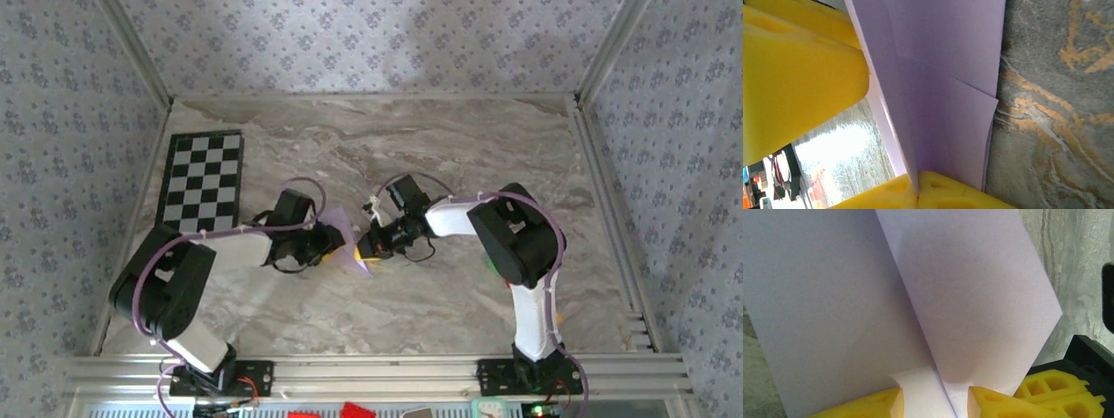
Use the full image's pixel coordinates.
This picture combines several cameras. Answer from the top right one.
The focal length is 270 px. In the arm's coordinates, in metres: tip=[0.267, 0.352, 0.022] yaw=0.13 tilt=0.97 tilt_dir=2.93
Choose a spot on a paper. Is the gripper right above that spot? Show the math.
Paper: pixel (935, 19)
Going straight down, the gripper lands at: (934, 179)
Error right in the image ≈ 0.008 m
Error up in the image ≈ 0.054 m
Image right, in the arm's axes = (cos(yaw), sin(yaw)) = (cos(0.13), sin(0.13)) = (0.992, 0.130)
Image up, in the arm's axes = (-sin(yaw), cos(yaw)) = (-0.130, 0.992)
Move = error right · image right + error up · image up = 0.008 · (0.992, 0.130) + 0.054 · (-0.130, 0.992) = (0.001, 0.055) m
New position = tip + move = (0.267, 0.352) + (0.001, 0.055) = (0.268, 0.407) m
Length of the move = √(0.001² + 0.055²) = 0.055 m
Lined up (within 0.02 m)? 0.055 ≥ 0.02, so no
